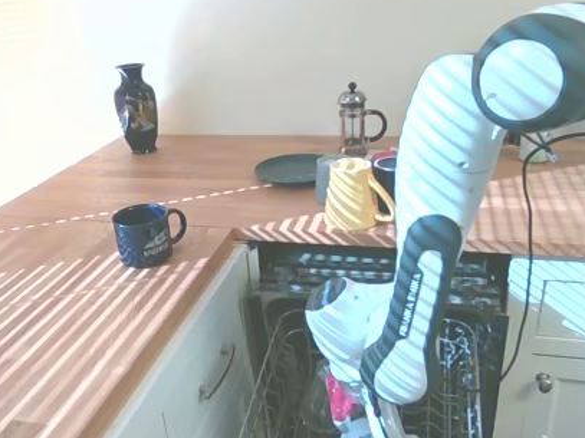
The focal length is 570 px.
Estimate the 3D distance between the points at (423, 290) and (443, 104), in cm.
20.8
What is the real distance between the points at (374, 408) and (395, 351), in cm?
15.9
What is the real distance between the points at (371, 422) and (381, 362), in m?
0.158
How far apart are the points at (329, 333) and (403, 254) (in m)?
0.196
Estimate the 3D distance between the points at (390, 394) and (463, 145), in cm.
31.0
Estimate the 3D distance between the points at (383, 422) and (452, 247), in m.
0.301
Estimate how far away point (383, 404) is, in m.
0.814
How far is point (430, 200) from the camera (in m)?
0.631
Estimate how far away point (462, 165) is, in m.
0.612
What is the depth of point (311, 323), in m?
0.797
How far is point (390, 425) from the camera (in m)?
0.781
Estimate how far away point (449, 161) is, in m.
0.611
